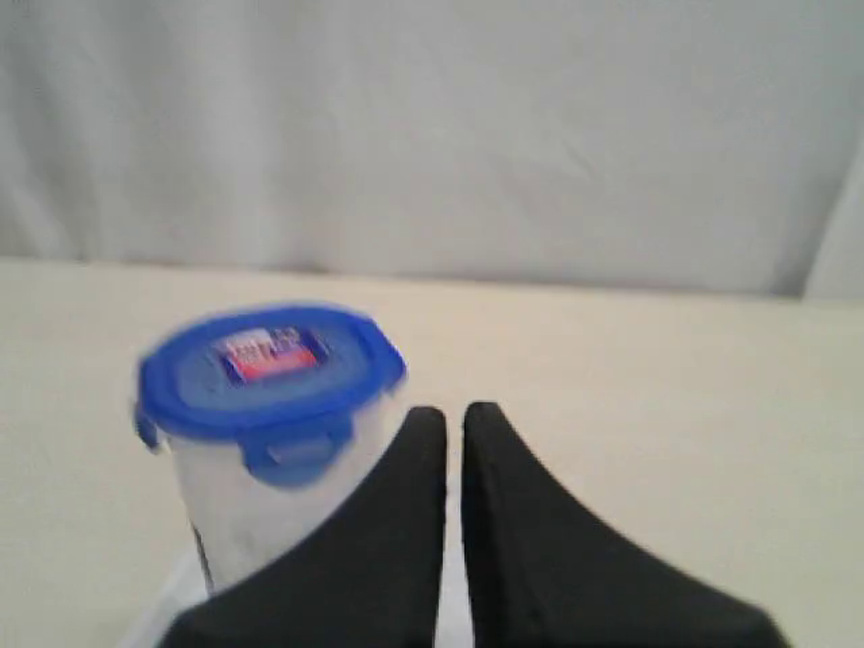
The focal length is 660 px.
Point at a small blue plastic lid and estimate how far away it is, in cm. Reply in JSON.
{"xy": [272, 381], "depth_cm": 21.1}
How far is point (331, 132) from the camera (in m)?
0.699
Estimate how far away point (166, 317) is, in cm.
64.7
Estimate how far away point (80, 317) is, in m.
0.643
